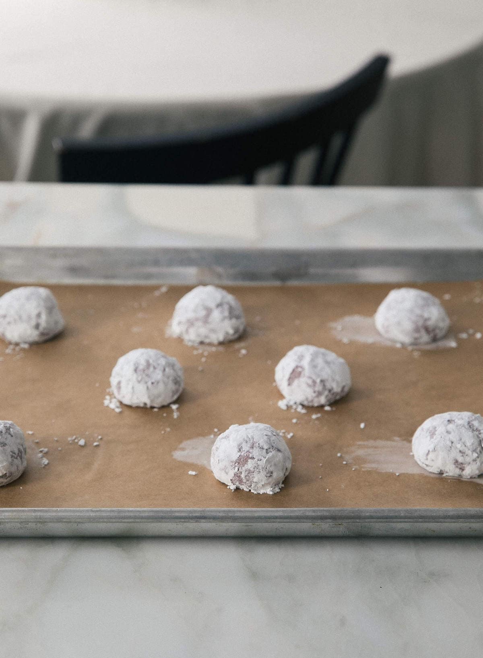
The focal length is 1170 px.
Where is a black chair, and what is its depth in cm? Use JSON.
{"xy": [233, 142], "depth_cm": 159.1}
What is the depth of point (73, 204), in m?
1.607
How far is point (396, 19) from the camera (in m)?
2.358
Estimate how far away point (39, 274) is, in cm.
148.2
